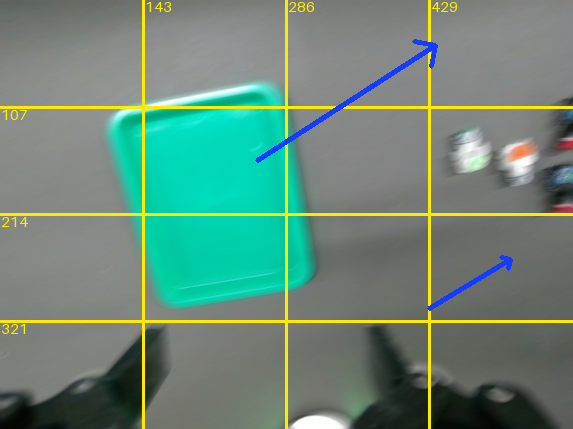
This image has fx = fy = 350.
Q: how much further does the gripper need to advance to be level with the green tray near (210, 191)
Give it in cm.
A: 41.0
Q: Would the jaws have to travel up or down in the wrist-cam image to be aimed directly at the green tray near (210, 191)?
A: up
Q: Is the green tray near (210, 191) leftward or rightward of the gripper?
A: left
